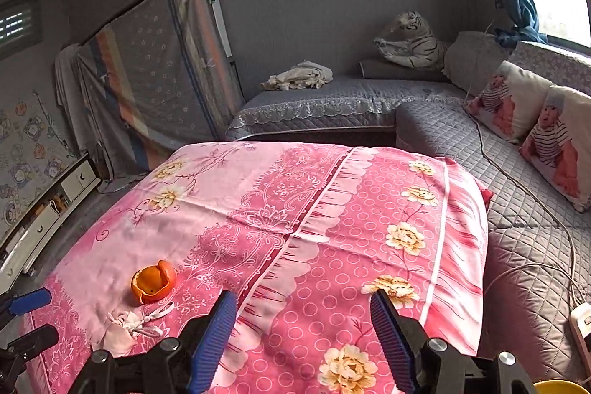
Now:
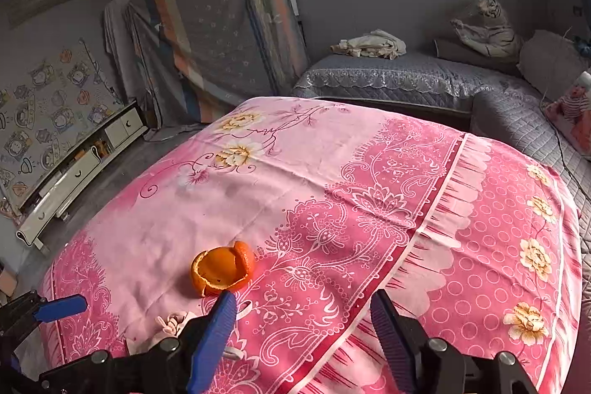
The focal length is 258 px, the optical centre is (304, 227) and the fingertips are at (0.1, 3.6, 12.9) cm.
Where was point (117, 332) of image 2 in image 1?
[85, 341]
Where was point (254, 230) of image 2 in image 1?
[176, 254]
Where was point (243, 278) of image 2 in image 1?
[166, 285]
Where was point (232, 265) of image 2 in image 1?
[158, 277]
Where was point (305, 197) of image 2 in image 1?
[212, 223]
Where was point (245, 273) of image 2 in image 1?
[167, 282]
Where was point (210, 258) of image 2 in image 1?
[143, 274]
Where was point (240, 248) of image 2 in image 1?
[163, 264]
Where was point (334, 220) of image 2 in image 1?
[230, 237]
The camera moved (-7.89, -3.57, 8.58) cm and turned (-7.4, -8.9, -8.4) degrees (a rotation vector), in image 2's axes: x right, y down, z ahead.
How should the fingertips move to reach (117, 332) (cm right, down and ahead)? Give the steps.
Match in image 1: (85, 341)
Lens distortion: too large to triangulate
Estimated depth ≈ 21.7 cm
Right of the camera ≈ -21.3 cm
Down from the camera ≈ 12.0 cm
From the fingertips = (right, down, depth) - fingertips = (-21.3, 12.0, 21.7) - (0.1, 3.6, 12.9) = (-21.4, 8.4, 8.8) cm
Between the fingers? no
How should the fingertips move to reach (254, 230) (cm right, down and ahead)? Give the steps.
Match in image 1: (176, 254)
Lens distortion: too large to triangulate
Estimated depth ≈ 29.3 cm
Right of the camera = (x - centre x) × depth / focal length = (254 - 304) × 29.3 / 258 = -5.7 cm
Down from the camera = (y - centre y) × depth / focal length = (230 - 227) × 29.3 / 258 = 0.3 cm
From the fingertips = (right, down, depth) - fingertips = (-5.7, 0.3, 29.3) - (0.1, 3.6, 12.9) = (-5.8, -3.3, 16.4) cm
Between the fingers? no
